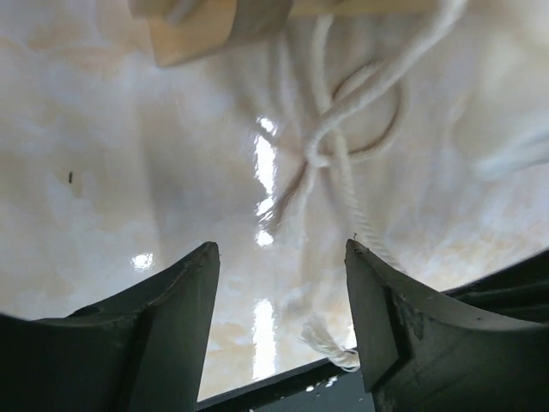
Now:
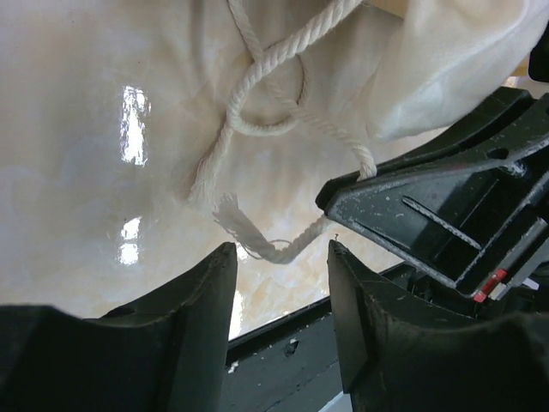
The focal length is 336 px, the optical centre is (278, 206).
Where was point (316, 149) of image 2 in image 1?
[421, 166]
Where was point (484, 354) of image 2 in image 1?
on the gripper
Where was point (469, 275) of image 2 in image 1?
out of view
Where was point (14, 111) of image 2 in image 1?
[128, 180]
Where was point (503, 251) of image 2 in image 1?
out of view
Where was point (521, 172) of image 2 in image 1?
out of view
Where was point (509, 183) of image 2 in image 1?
out of view
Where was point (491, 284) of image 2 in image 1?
out of view
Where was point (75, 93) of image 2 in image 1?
[172, 158]
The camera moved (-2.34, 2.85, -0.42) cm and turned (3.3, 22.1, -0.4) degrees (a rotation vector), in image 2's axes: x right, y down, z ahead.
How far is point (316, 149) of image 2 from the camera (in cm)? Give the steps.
Match in image 1: (421, 166)
Lens distortion: small
Corrected for the turn = (421, 166) rotated by (-3.3, -22.1, 0.4) degrees = (283, 189)
Disparity in y = 189 - 149 = 40 px
Pixels from centre = 189 - 206 = -17 px
Depth = (focal length * move down - pixels from centre * move ahead) / disparity = (336 * 2.85 - (-17) * (-0.42)) / 40 = (957.6 - 7.14) / 40 = 950.46 / 40 = 23.8 cm
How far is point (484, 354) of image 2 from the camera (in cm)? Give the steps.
Match in image 1: it moves with the camera, so can't triangulate
Depth by eye: about 3.8 cm
